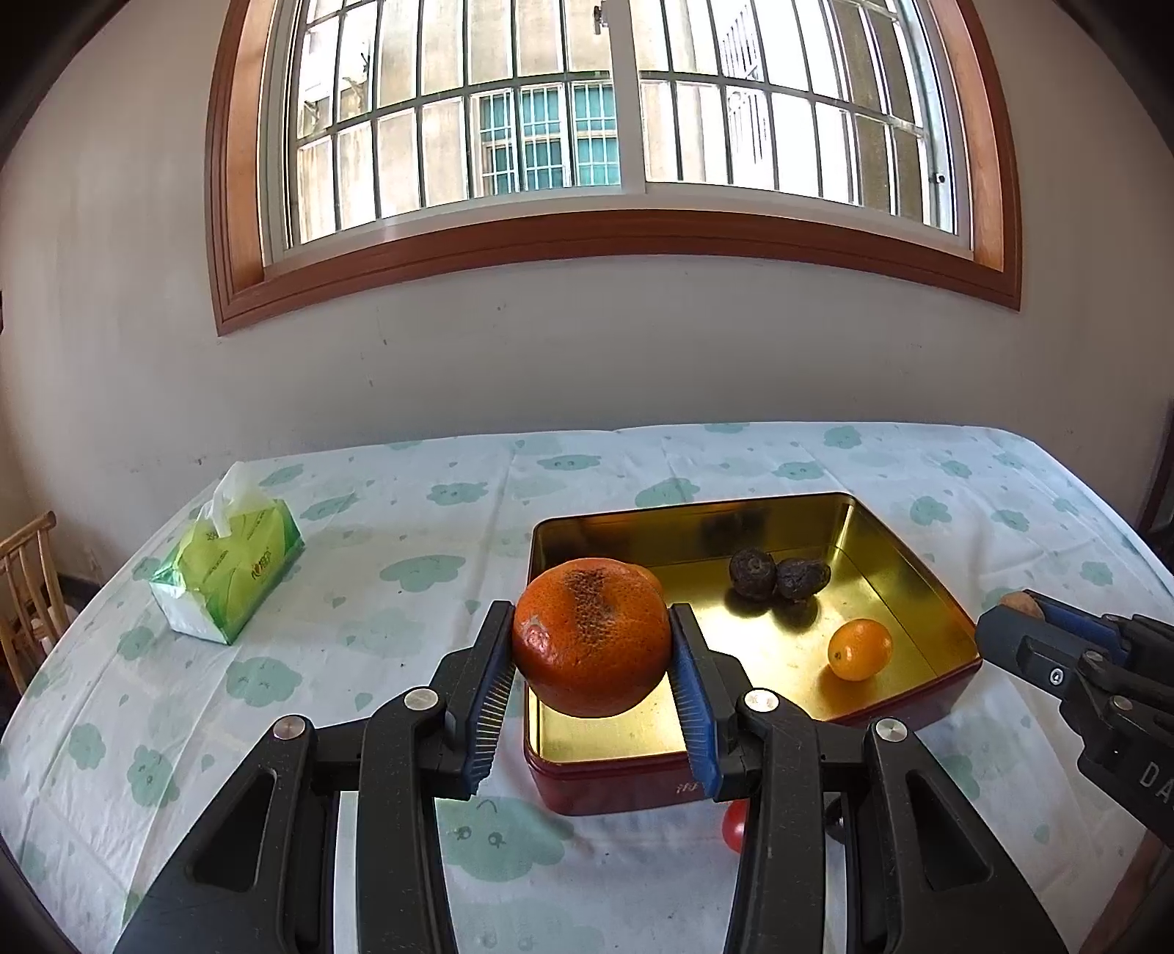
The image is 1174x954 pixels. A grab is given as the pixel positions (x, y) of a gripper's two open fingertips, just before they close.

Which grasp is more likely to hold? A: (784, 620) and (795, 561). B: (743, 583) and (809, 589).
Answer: A

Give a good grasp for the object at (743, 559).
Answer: [[718, 574], [834, 597]]

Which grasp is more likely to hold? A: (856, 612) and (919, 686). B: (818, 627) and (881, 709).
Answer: B

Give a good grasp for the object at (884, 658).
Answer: [[800, 666], [905, 666]]

